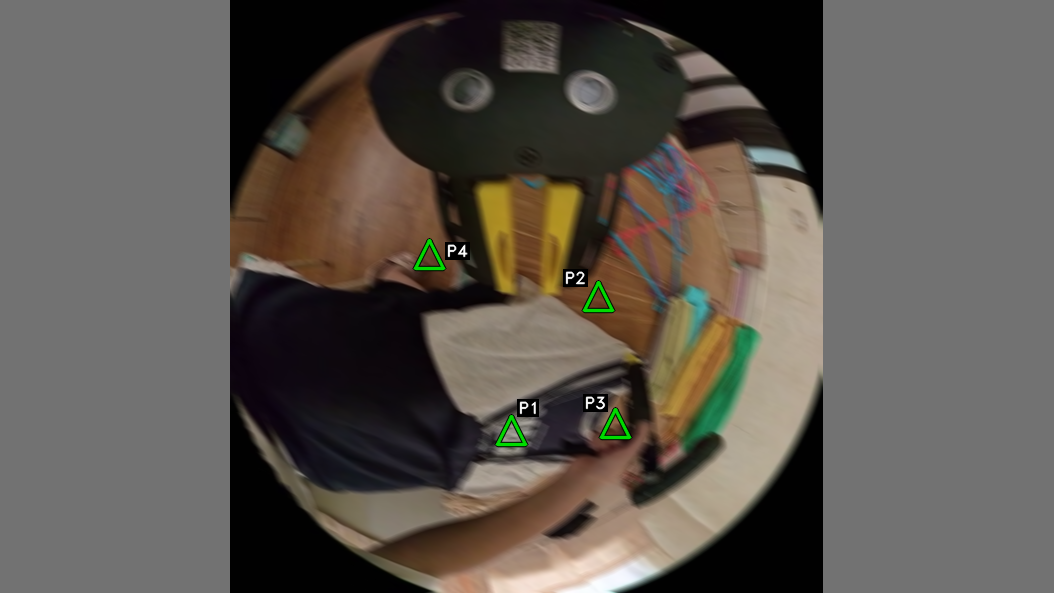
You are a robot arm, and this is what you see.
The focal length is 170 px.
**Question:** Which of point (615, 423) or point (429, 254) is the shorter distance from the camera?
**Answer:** point (615, 423)

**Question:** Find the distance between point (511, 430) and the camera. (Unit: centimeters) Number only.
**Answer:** 24.3

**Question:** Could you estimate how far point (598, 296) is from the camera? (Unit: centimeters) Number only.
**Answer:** 25.8

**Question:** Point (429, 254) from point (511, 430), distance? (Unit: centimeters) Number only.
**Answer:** 70.0

